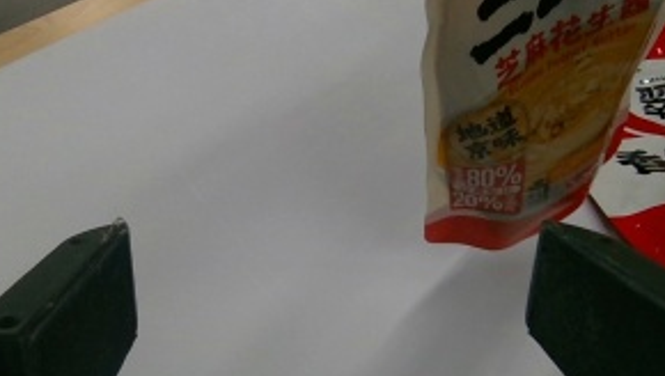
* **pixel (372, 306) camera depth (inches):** 8.5
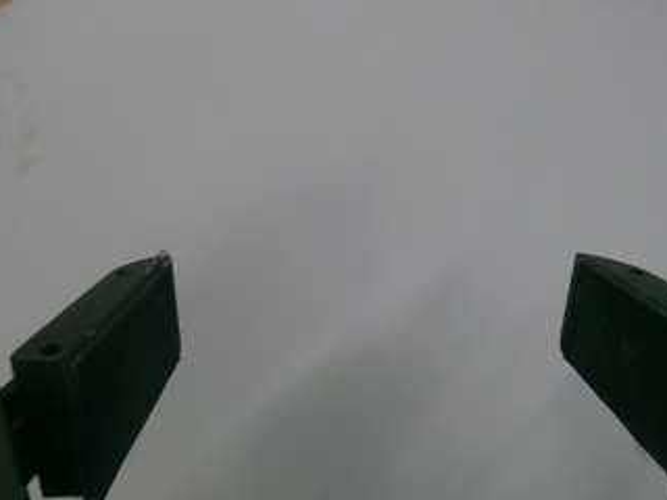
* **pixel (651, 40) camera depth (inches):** 8.5
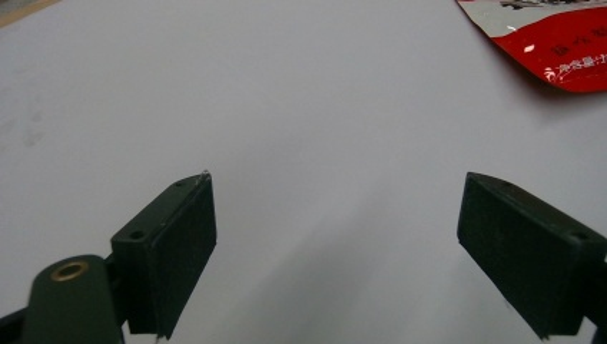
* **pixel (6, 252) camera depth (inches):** 6.4
